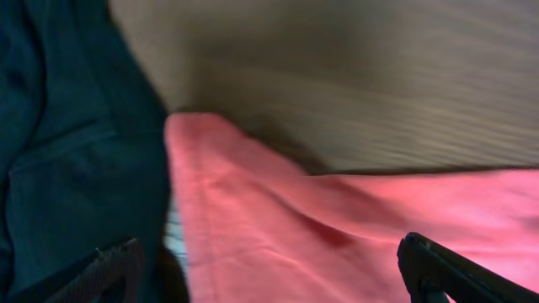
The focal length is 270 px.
Swinging the camera to the right, is the navy garment at 85,175 lost from view earlier or later than the middle of the current shot? Answer in JSON.
Answer: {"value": "earlier"}
Suppose a fan blew on the navy garment at 85,175 from the side that faces the centre of the picture. Which way would it get pushed, left or right? Answer in JSON.
Answer: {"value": "left"}
